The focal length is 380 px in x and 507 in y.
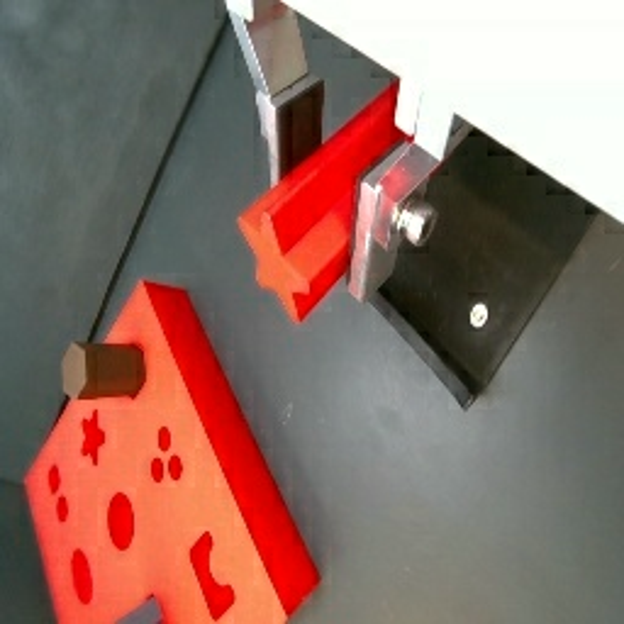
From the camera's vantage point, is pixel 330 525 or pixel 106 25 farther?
pixel 106 25

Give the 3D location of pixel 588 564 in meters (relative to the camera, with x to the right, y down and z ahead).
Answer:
(0.157, 0.103, 0.209)

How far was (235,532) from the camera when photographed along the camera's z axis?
263mm

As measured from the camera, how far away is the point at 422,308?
253 millimetres

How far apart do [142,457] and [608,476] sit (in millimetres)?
318

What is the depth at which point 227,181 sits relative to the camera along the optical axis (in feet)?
1.151

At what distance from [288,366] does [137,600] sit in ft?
0.616

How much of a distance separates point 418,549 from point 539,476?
0.274ft

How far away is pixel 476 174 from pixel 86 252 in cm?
37.5

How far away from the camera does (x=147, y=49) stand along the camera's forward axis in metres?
0.352

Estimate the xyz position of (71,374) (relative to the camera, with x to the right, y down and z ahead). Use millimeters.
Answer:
(-173, 33, 282)

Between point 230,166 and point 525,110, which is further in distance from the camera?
point 230,166

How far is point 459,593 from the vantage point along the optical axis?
0.783ft

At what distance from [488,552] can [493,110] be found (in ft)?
0.745

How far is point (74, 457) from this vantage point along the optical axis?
14.10 inches

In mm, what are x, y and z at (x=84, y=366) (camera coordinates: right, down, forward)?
(-161, 29, 276)

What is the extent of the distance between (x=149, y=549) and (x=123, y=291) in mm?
209

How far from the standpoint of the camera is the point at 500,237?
9.18 inches

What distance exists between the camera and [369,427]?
273 mm

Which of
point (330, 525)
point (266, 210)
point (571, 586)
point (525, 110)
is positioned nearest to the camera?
point (525, 110)

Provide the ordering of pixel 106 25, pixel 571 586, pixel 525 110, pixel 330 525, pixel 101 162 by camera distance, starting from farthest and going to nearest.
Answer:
pixel 101 162, pixel 106 25, pixel 330 525, pixel 571 586, pixel 525 110

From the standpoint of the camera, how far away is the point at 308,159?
137 mm
